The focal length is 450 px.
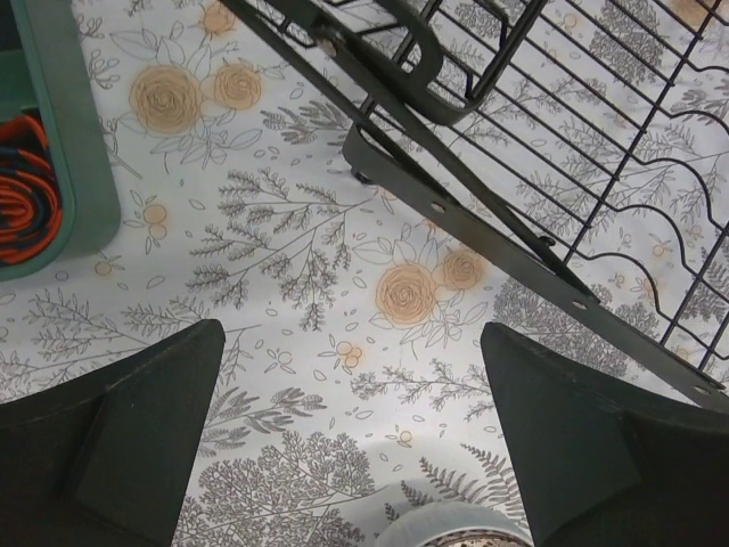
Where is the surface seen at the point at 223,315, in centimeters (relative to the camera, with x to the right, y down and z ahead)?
(-7.8, 2.2, 26.6)

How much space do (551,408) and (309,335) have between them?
0.623 ft

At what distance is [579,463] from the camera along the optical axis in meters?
0.087

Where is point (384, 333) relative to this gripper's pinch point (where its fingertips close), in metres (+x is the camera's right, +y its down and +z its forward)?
(0.020, 0.017, 0.133)

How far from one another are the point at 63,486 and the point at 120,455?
17 millimetres

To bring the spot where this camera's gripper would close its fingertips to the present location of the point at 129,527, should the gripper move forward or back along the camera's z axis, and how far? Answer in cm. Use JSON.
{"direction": "back", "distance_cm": 5.8}

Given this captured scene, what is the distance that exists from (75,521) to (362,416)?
22.1 centimetres

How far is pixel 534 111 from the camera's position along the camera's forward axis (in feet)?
0.950

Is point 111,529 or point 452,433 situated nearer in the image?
point 111,529

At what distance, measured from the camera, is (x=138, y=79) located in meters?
0.250

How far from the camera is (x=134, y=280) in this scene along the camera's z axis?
0.257 m

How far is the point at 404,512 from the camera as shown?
293 millimetres

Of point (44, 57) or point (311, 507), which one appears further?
point (311, 507)

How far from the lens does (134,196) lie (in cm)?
25.4

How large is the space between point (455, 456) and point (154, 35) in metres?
0.316

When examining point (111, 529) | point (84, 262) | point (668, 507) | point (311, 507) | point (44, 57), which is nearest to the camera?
point (668, 507)

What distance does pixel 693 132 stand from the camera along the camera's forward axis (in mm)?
310

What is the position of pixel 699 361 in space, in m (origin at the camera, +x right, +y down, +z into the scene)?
(0.252, 0.061, 0.323)

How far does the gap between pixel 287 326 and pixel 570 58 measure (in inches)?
9.96

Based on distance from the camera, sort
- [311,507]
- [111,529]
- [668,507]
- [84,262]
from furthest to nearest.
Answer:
[311,507] → [84,262] → [111,529] → [668,507]

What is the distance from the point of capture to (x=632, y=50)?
298mm

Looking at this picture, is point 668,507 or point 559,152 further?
point 559,152

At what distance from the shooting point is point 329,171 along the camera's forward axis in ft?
0.888

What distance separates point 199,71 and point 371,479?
0.270 m

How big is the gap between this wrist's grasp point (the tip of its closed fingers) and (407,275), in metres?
0.139

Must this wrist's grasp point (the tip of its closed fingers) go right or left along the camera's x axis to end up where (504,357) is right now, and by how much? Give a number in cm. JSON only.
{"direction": "right", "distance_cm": 4.5}

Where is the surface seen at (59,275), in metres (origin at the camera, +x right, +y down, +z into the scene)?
(-0.167, -0.001, 0.250)
